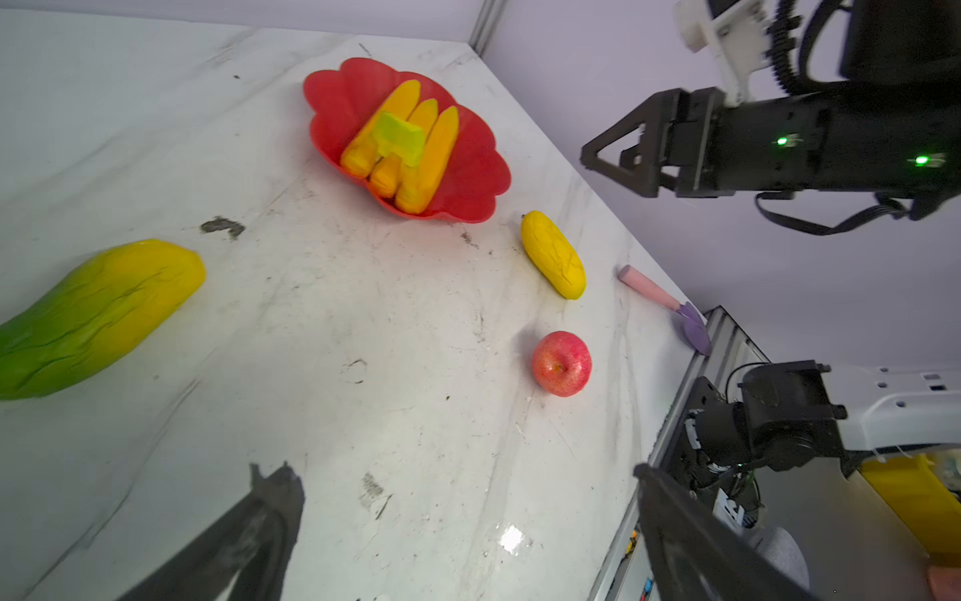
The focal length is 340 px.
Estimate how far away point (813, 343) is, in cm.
58.7
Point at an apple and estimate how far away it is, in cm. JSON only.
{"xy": [562, 355], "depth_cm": 34.0}
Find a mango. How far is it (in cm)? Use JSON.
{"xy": [552, 253], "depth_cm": 43.3}
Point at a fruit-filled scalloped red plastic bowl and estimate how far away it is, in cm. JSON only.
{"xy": [345, 94], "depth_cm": 40.4}
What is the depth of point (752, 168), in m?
0.230
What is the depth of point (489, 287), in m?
0.410
